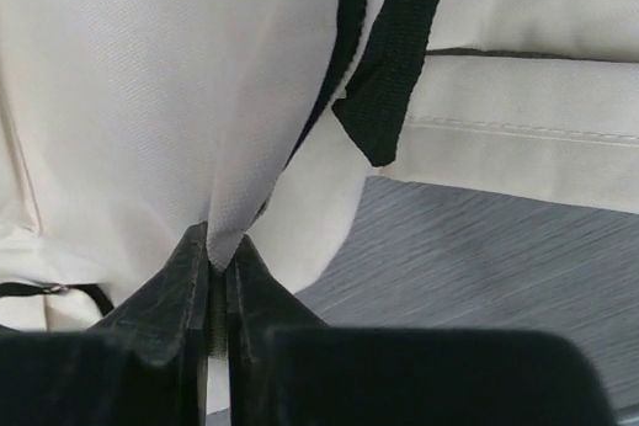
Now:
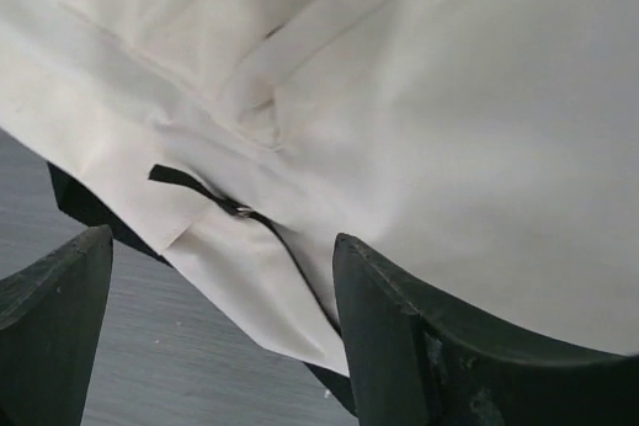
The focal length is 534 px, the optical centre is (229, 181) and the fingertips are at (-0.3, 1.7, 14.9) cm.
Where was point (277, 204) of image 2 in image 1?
[78, 271]
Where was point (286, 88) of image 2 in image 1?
out of view
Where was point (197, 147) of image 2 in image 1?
[2, 258]
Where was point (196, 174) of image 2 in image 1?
[17, 278]
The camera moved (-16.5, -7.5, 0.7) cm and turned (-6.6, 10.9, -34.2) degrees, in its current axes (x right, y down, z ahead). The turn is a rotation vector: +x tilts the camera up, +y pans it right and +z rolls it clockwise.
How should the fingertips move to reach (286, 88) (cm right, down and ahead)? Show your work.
Same point in image 1: out of view, so can't triangulate
Depth by eye ≈ 23.5 cm
Right of the camera = (x − centre x) × depth ÷ focal length = (286 − 229) × 23.5 ÷ 534 = 2.5 cm
Down from the camera = (y − centre y) × depth ÷ focal length = (88 − 181) × 23.5 ÷ 534 = -4.1 cm
Offset = (right, down, depth) − fingertips = (2.5, -4.1, 23.5) − (-0.3, 1.7, 14.9) = (2.8, -5.8, 8.6) cm
If I closed now, would that point be between the fingertips? no
